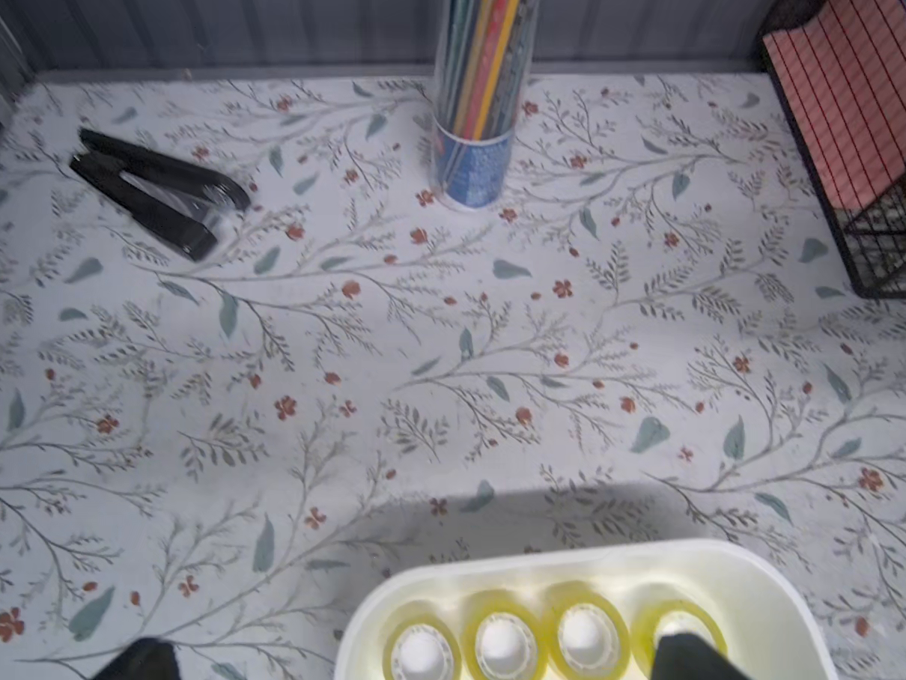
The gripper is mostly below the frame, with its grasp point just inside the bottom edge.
(1) Find the left/right offset of the black stapler @ (173, 193) relative to the tips of the gripper. [centimetres] Just the number. Count left as positive.
Solution: 19.6
(2) The black stapler @ (173, 193) is how far from the camera, in centimetres? Just the number.
Solution: 42.0
